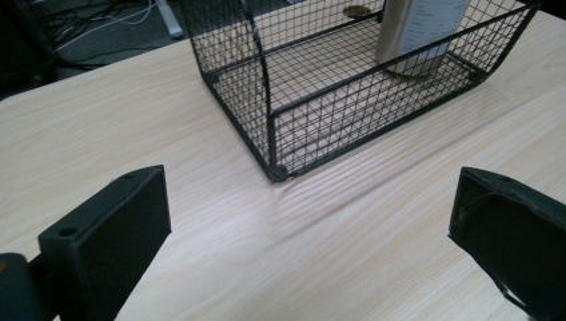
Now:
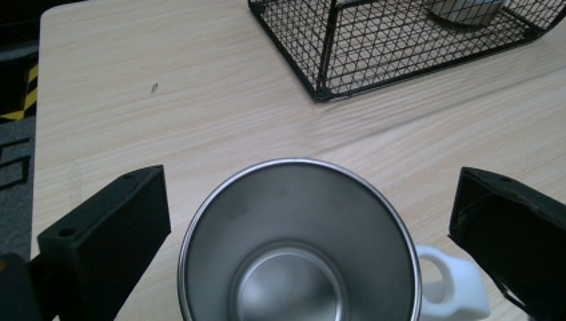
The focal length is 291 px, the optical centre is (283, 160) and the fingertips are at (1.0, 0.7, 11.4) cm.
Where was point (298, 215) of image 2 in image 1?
out of view
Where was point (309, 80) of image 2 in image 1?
[263, 159]
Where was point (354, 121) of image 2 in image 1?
[312, 199]
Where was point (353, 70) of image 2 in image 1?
[303, 144]
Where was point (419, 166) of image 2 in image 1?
[379, 244]
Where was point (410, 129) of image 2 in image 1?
[368, 201]
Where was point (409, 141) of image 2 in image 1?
[368, 215]
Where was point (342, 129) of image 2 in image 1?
[301, 210]
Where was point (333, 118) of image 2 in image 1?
[291, 199]
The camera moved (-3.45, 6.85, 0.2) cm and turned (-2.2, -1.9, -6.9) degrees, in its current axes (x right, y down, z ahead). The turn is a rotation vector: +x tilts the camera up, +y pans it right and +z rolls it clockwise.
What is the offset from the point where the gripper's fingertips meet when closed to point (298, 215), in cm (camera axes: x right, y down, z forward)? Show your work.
Match in image 1: out of view, so can't triangulate
Depth ~ 13.1 cm
Right of the camera = (x - centre x) * depth / focal length = (298 - 283) * 13.1 / 291 = 0.7 cm
Down from the camera = (y - centre y) * depth / focal length = (215 - 160) * 13.1 / 291 = 2.5 cm
Offset = (right, down, depth) - fingertips = (0.7, 2.5, 13.1) - (1.0, 0.7, 11.4) = (-0.3, 1.8, 1.7) cm
If I closed now, would that point be between the fingertips? no
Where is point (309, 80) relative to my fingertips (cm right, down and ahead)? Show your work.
Match in image 1: (263, 159)
Lens distortion: small
Without the rotation = (263, 159) rotated by (2.2, 1.9, 6.9) degrees = (274, 146)
Parallax in y = 146 - 80 = 66 px
Pixels from centre = 146 - 160 = -14 px
Depth = (focal length * move down - pixels from centre * move ahead) / parallax = (291 * 6.85 - (-14) * 0.2) / 66 = (1993.35 - (-2.8)) / 66 = 1996.15 / 66 = 30.2 cm
Right of the camera = (x - centre x) * depth / focal length = (309 - 283) * 30.2 / 291 = 2.7 cm
Down from the camera = (y - centre y) * depth / focal length = (80 - 160) * 30.2 / 291 = -8.3 cm
Offset = (right, down, depth) - fingertips = (2.7, -8.3, 30.2) - (1.0, 0.7, 11.4) = (1.7, -9.0, 18.8) cm
If I closed now, would that point be between the fingertips? no
